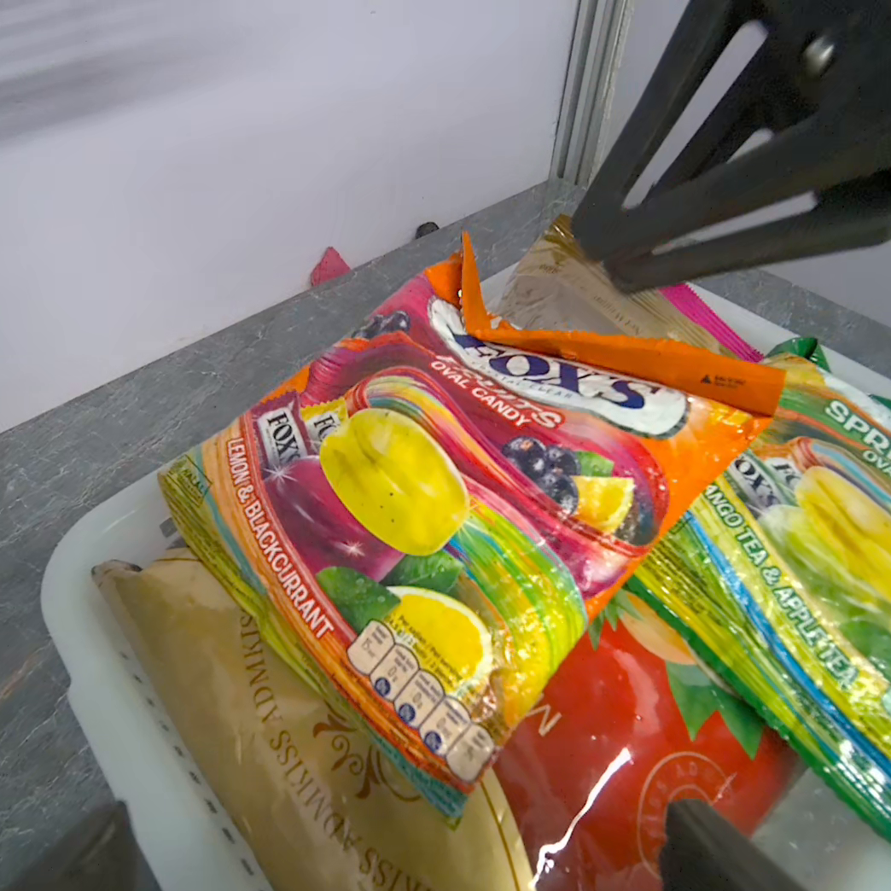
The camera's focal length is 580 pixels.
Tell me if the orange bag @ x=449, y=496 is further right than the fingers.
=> Yes.
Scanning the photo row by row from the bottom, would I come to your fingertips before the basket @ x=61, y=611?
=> Yes.
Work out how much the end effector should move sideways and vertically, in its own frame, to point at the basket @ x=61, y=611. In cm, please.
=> Left by 11.7 cm / down by 3.6 cm.
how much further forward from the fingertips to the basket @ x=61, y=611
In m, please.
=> Roughly 0.104 m.
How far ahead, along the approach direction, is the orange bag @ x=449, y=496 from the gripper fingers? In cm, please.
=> Roughly 8.3 cm.
